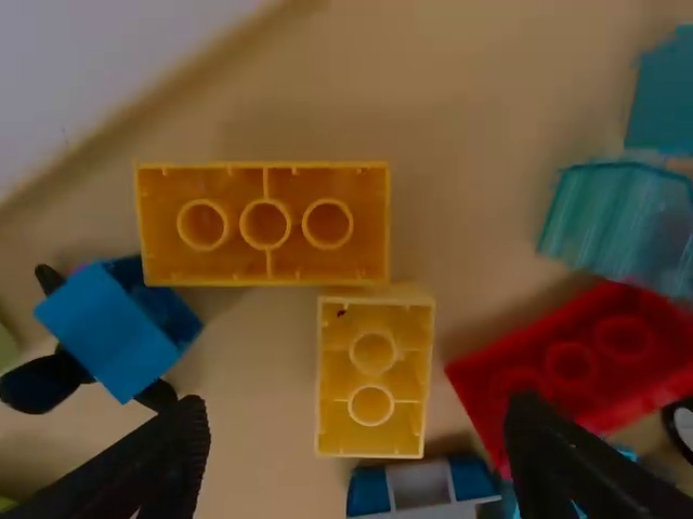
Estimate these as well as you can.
(1) If you average the pixel positions of the yellow block @ <230, 224> and the blue block @ <126, 329>, is the result to the left or right of the yellow block @ <230, 224>?
Solution: Left
(2) If this photo were flipped top-to-bottom, which side of the blue block @ <126, 329> would the yellow block @ <230, 224> be on: left or right?
Solution: Right
